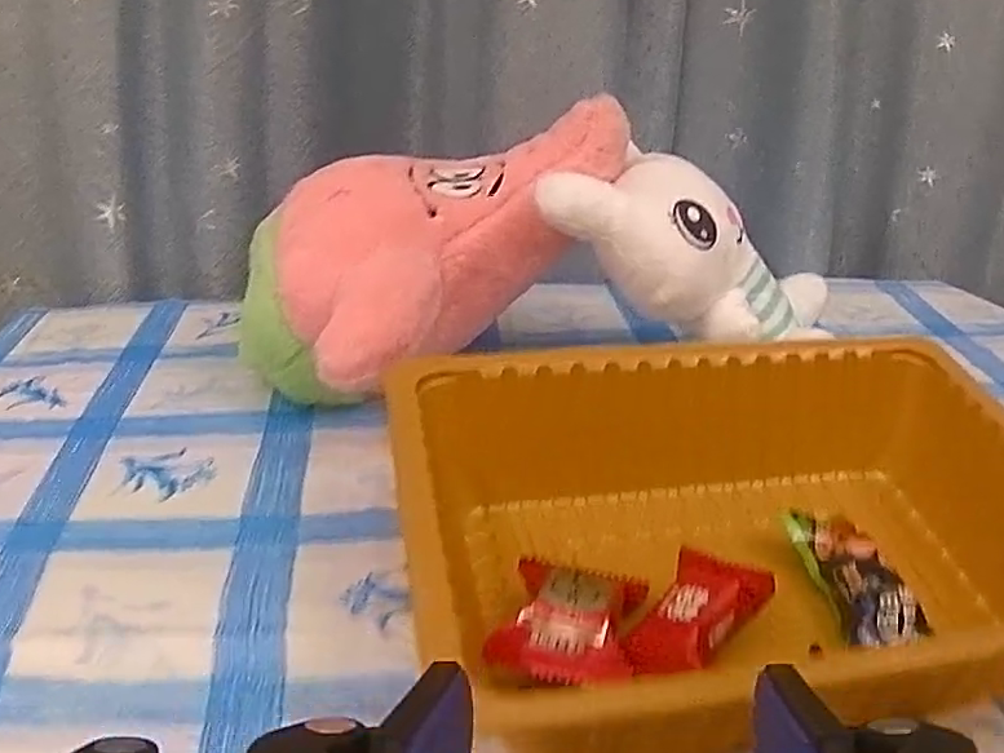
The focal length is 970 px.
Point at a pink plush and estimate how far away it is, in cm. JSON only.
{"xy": [394, 258], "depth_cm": 47.0}
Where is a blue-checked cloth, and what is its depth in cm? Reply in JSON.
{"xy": [100, 537], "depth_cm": 39.3}
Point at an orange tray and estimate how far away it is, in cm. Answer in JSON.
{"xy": [566, 456], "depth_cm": 43.1}
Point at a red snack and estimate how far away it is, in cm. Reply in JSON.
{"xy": [717, 597], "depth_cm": 34.6}
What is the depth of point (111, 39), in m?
0.589
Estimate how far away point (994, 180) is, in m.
0.835
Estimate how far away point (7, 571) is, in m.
0.361
